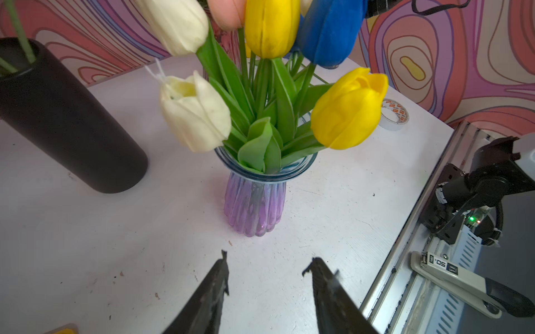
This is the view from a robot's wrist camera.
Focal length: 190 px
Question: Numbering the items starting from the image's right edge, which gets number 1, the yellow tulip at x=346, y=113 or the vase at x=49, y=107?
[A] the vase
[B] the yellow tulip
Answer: B

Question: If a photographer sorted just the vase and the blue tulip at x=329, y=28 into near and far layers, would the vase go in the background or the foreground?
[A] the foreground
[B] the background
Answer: B

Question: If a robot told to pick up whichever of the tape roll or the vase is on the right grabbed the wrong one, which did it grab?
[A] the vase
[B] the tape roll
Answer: A

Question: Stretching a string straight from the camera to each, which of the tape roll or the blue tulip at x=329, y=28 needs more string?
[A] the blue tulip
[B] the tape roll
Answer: B

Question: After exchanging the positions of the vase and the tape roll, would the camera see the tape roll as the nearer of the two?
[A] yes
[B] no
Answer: A

